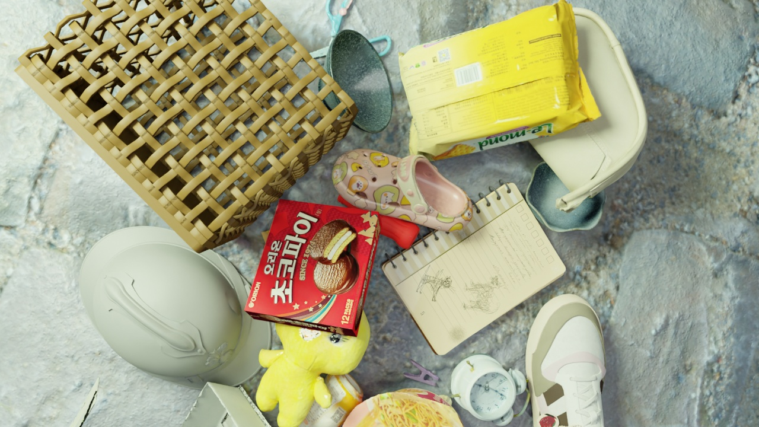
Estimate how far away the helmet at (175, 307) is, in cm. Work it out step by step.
Edges: (85, 254), (270, 346)
Actual size ~ 25.6 cm
Apparent size = sqrt((270 - 85)**2 + (346 - 254)**2) = 207 px
Focal length ~ 540 px
Distance from the camera = focal length * actual size / apparent size = 540 * 25.6 / 207 = 66.8 cm
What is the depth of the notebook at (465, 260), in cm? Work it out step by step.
Edges: (408, 310), (541, 226)
Actual size ~ 22.3 cm
Apparent size = sqrt((541 - 408)**2 + (310 - 226)**2) = 157 px
Distance from the camera = focal length * actual size / apparent size = 540 * 22.3 / 157 = 76.7 cm
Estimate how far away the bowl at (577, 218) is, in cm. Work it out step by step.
Edges: (528, 186), (598, 222)
Actual size ~ 11.1 cm
Apparent size = sqrt((598 - 528)**2 + (222 - 186)**2) = 79 px
Distance from the camera = focal length * actual size / apparent size = 540 * 11.1 / 79 = 75.9 cm
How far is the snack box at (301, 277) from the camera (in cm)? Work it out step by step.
Edges: (325, 204), (300, 327)
Actual size ~ 15.6 cm
Apparent size = sqrt((325 - 300)**2 + (327 - 204)**2) = 126 px
Distance from the camera = focal length * actual size / apparent size = 540 * 15.6 / 126 = 66.9 cm
